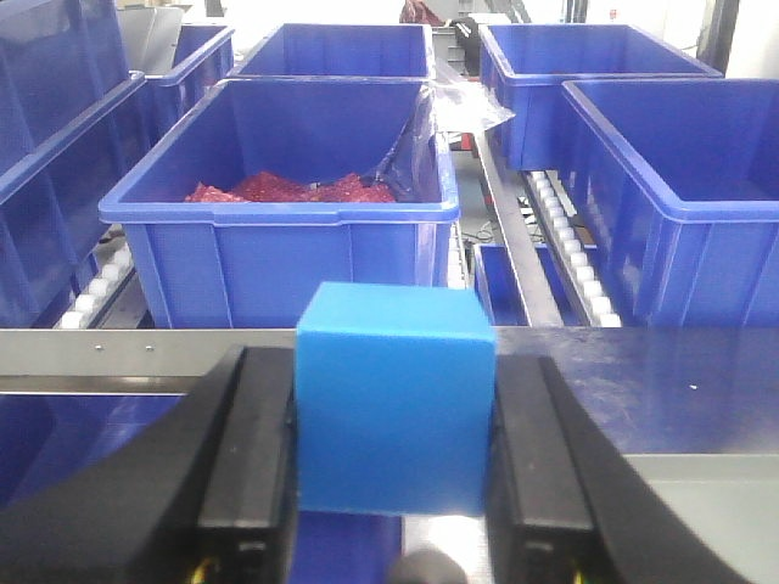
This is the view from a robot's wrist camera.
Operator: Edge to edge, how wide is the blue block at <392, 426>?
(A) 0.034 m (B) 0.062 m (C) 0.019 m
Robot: (A) 0.034 m
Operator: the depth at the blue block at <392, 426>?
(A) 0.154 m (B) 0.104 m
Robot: (B) 0.104 m
